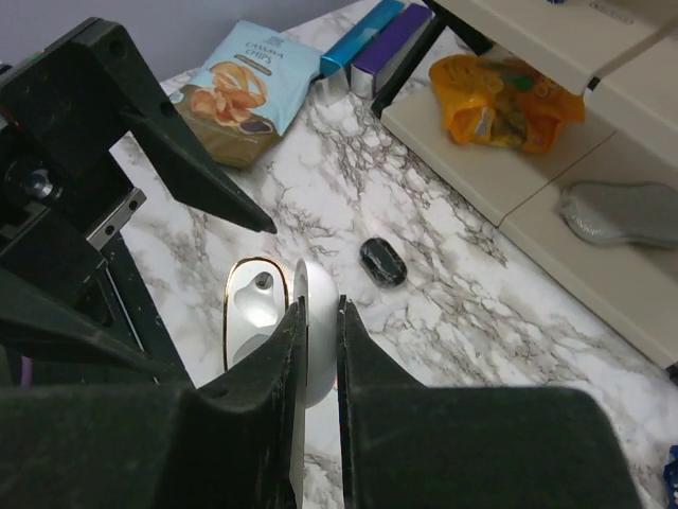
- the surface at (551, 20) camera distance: 14.2 in
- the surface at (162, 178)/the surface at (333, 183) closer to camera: The surface at (162, 178)
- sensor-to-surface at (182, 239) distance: 20.7 in
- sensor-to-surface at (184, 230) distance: 21.0 in
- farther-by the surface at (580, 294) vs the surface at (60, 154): 11.1 in
